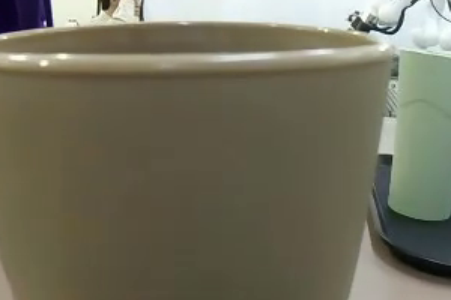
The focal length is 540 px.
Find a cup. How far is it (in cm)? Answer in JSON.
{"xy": [176, 246], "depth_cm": 6.8}
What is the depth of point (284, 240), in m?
0.072
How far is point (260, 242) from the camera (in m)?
0.070
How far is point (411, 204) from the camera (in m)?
0.483
